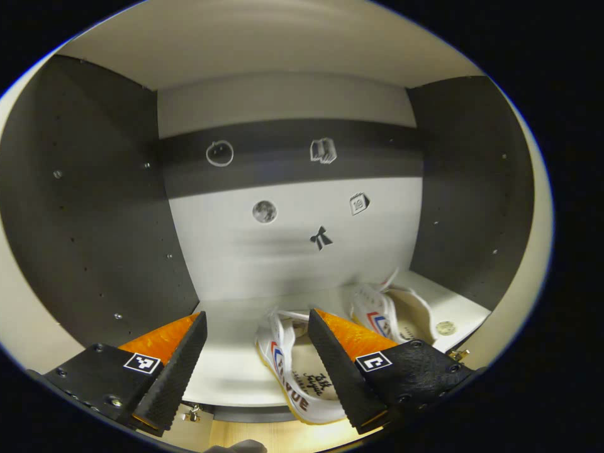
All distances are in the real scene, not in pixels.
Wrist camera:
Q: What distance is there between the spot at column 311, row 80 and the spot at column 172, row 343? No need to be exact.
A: 405 mm
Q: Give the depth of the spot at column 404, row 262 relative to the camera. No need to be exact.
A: 415 mm
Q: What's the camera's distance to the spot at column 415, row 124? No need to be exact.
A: 315 mm
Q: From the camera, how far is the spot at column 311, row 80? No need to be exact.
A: 254 mm
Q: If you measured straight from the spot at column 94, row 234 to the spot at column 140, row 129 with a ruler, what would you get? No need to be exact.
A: 177 mm
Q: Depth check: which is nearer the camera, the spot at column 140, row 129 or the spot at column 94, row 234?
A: the spot at column 94, row 234
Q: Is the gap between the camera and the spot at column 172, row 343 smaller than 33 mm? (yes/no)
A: no
